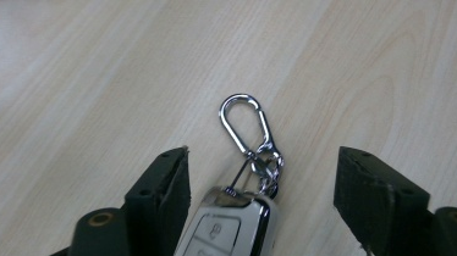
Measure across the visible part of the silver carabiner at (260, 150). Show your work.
Actual span ~ 5.0 cm
Edges: (231, 95), (277, 181)
Apparent span = sqrt((277 - 231)**2 + (181 - 95)**2) = 98 px
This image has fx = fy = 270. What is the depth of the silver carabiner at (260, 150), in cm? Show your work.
Distance = focal length * actual span / apparent span = 270 * 5.0 / 98 = 13.8 cm
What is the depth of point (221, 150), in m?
0.13
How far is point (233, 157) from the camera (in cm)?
13.4
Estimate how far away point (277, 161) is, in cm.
13.1
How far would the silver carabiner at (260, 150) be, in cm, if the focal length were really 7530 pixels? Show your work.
Distance = focal length * actual span / apparent span = 7530 * 5.0 / 98 = 384.2 cm
